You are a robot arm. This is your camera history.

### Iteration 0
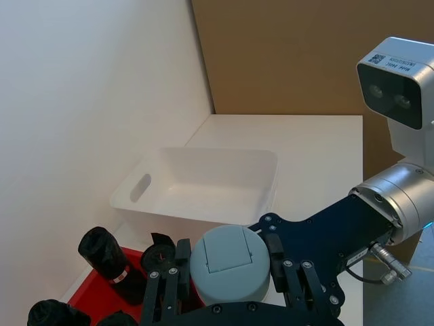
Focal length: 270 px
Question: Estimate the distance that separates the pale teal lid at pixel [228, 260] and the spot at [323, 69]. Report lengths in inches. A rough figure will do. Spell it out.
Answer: twenty-nine inches

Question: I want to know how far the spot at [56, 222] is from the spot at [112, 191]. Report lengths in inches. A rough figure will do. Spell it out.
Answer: five inches

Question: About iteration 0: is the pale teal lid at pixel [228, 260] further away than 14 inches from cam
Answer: nope

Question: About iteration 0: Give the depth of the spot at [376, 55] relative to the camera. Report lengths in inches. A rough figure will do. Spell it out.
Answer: six inches


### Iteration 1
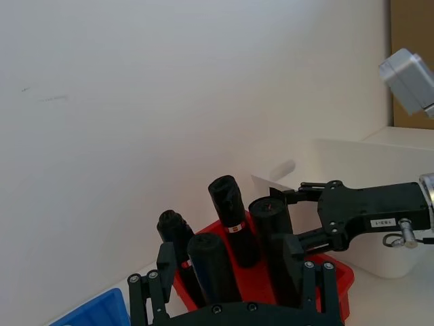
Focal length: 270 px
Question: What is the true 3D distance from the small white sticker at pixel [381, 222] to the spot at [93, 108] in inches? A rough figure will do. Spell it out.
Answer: seventeen inches

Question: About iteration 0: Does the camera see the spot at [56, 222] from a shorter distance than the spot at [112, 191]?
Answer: yep

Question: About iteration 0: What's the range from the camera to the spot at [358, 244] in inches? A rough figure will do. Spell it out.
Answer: eight inches

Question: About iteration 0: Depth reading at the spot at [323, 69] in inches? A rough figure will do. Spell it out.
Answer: thirty inches

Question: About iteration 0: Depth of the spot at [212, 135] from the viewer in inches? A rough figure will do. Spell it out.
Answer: thirty-four inches

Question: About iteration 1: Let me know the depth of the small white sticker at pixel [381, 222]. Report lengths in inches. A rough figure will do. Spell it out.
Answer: ten inches

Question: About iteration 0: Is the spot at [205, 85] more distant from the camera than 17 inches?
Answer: yep

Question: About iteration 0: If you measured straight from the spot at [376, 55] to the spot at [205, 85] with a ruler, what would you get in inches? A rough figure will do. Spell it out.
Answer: thirty-two inches

